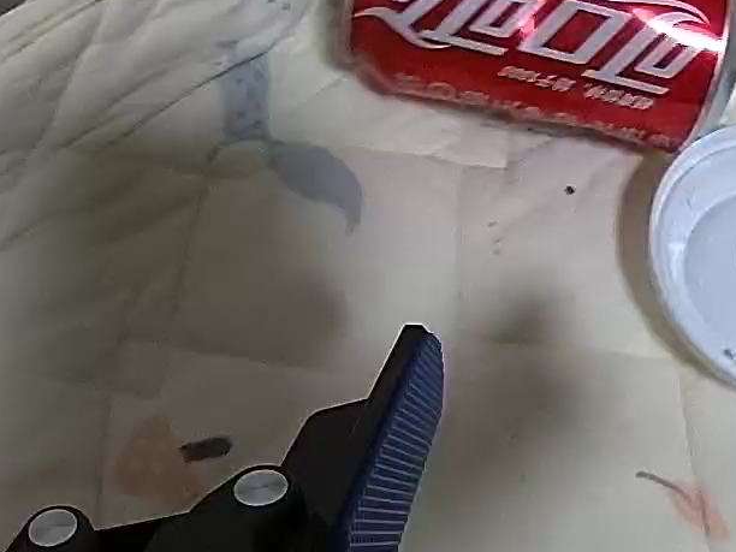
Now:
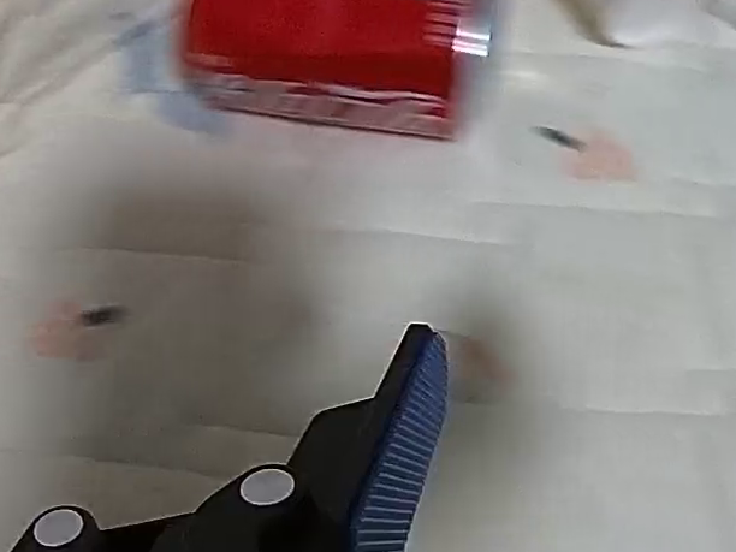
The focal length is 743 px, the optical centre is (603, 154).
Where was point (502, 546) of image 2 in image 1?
out of view
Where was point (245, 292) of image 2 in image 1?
hidden
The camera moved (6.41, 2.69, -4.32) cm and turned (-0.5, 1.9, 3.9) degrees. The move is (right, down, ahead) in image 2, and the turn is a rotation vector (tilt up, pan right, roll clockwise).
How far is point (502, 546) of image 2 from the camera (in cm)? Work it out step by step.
Match in image 1: out of view, so can't triangulate
Depth by eye ≈ 19.2 cm
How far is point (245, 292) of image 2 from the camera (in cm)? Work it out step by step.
Match in image 1: hidden, so can't triangulate
Depth by eye ≈ 21.9 cm
